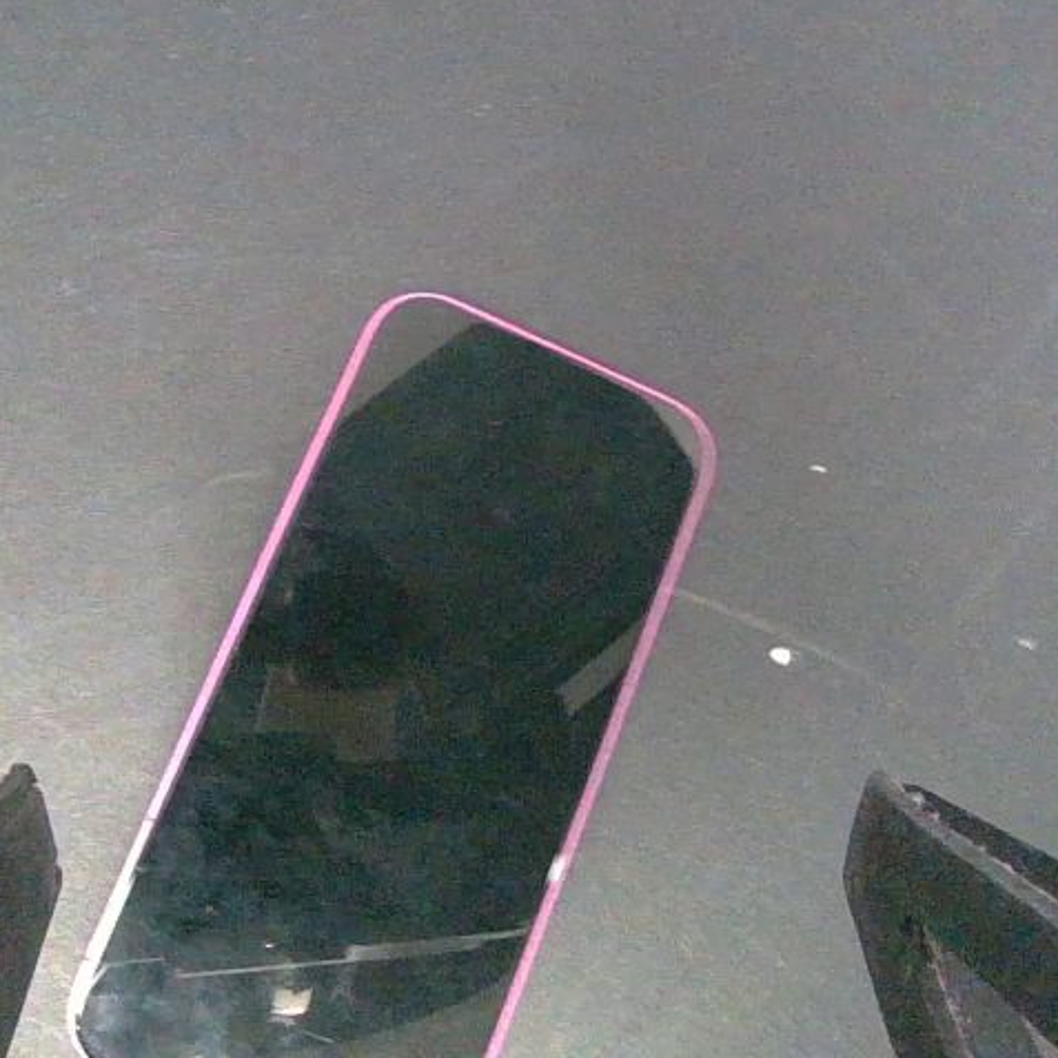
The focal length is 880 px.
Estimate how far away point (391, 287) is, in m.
0.175
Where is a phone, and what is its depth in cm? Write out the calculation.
Pixel: (342, 875)
Opposite edges: (217, 653), (586, 812)
Size in the image = √((586 − 217)² + (812 − 653)²) = 402 px
True size ≈ 7.6 cm
Distance from the camera = focal length × true size / size in the image = 880 × 7.6 / 402 = 16.6 cm
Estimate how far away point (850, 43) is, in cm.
19.5
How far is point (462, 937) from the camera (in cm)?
15.8
